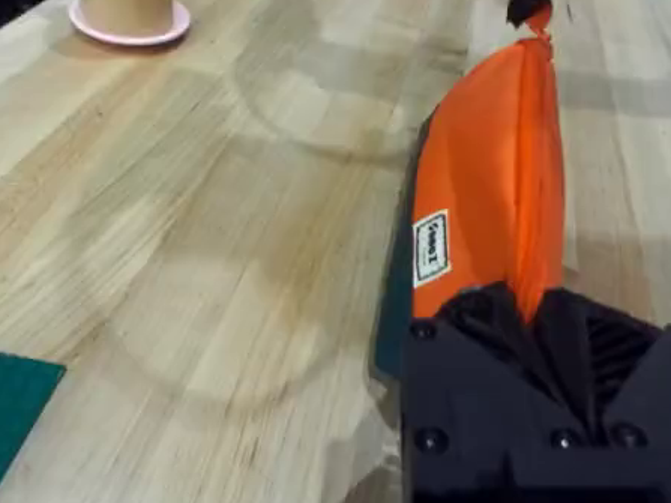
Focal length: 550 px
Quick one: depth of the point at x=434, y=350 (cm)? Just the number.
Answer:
12.8
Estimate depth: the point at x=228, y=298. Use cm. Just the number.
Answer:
26.9
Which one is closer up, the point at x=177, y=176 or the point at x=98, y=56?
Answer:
point at x=177, y=176
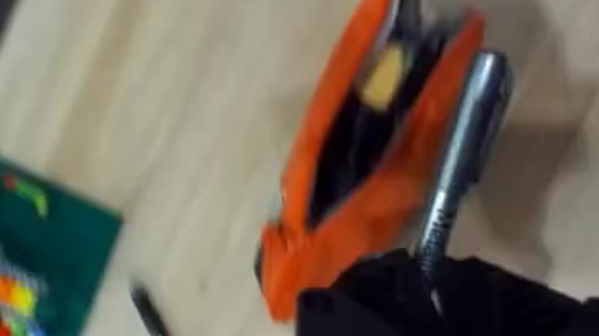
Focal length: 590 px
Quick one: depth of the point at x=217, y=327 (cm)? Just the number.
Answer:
45.7
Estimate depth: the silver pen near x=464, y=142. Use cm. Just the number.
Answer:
20.0
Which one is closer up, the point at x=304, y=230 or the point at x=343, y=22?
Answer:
point at x=304, y=230
